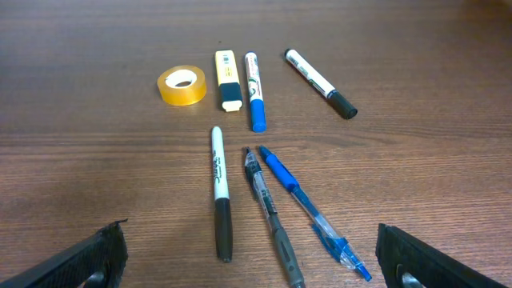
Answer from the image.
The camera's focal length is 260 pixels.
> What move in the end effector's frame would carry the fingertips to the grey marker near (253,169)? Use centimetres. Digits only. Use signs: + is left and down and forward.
[0.1, 5.0, 13.6]
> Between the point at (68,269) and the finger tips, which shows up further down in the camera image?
the point at (68,269)
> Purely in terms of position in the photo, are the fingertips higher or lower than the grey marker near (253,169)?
lower
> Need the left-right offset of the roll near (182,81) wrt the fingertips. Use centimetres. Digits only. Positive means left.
8.7
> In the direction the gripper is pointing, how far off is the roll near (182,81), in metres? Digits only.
0.238
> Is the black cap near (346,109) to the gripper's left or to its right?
right
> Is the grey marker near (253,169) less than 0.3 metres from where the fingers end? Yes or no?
yes
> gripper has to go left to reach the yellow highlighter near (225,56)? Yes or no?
yes
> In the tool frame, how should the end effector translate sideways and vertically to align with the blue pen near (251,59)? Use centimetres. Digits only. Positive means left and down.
[0.5, -2.9]
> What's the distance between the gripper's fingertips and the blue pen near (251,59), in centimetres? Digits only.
28.5
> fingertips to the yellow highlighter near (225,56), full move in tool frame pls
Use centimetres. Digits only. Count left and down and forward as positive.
[4.0, -3.3, 28.9]
